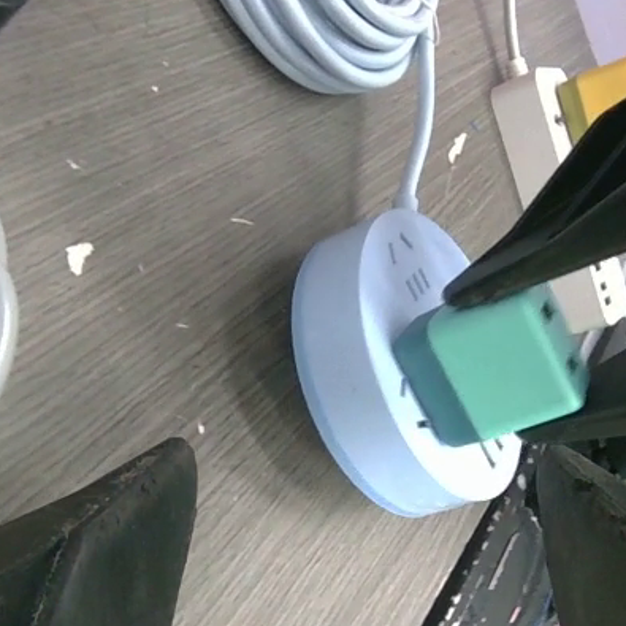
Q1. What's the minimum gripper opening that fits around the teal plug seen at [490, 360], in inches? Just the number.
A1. 1.9

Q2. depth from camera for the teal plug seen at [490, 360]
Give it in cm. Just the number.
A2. 19.5

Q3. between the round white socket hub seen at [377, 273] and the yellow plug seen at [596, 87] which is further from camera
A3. yellow plug

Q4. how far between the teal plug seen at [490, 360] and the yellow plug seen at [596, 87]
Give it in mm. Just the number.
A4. 271

